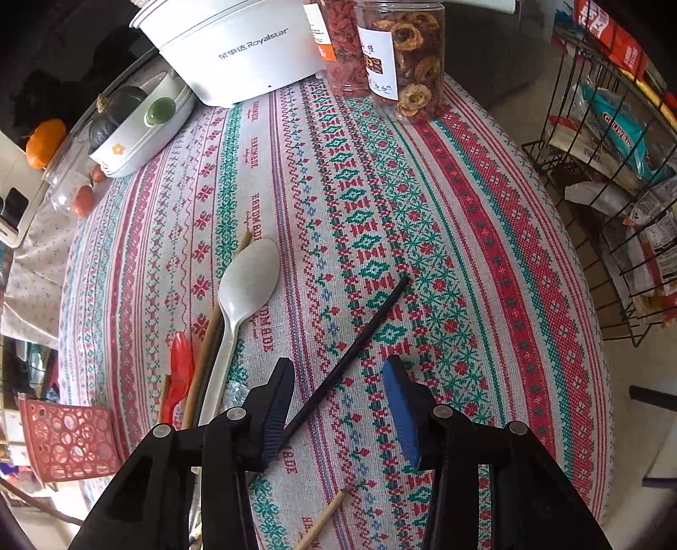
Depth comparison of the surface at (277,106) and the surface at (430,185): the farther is the surface at (277,106).
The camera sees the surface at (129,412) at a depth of fifteen centimetres.
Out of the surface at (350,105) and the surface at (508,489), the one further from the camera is the surface at (350,105).
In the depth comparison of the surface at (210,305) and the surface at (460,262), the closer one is the surface at (460,262).
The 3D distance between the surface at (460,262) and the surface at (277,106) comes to twenty-two centimetres.
